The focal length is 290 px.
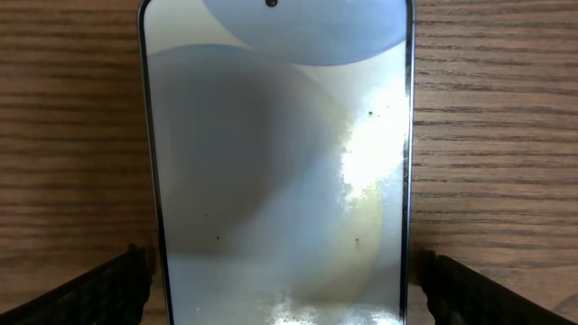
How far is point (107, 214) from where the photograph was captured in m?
0.10

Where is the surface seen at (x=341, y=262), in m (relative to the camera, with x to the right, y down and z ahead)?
(0.015, 0.029, 0.087)

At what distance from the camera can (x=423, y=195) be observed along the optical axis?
9.7 centimetres

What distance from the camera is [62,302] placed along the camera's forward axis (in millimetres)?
61

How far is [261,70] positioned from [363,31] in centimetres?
2.9

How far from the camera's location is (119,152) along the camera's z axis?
0.10 metres

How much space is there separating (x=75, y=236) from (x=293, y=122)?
0.287ft

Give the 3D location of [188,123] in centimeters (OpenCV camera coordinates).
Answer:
(-2.8, -1.1, 8.1)

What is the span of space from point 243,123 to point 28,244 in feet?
0.30

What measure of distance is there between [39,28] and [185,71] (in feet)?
0.18

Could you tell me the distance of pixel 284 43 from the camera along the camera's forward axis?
0.254 feet

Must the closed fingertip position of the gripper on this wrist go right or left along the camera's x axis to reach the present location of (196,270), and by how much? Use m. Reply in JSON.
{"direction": "left", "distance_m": 0.027}

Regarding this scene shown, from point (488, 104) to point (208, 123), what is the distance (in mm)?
86

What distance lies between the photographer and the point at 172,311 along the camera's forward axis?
0.303 ft

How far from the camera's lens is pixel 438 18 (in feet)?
0.29

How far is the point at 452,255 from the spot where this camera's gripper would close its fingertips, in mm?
56

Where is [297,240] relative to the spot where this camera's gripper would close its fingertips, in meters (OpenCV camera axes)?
(0.003, -0.011, -0.009)

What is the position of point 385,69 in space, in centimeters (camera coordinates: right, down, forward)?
(2.5, -2.5, 7.7)

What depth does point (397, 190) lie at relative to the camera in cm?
8.2

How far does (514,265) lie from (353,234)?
2.43 inches

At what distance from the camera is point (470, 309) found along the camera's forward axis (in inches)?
2.89
